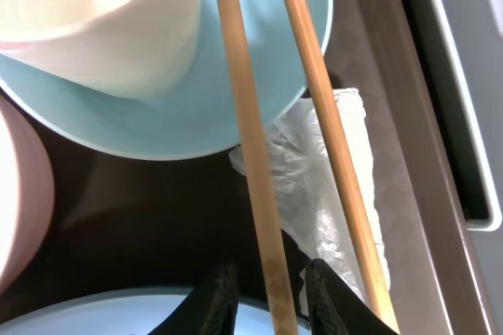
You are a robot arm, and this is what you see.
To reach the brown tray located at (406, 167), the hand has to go right.
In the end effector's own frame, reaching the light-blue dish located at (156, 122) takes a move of 49mm left, 31mm up and 59mm forward.
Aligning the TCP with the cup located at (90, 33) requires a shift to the left.
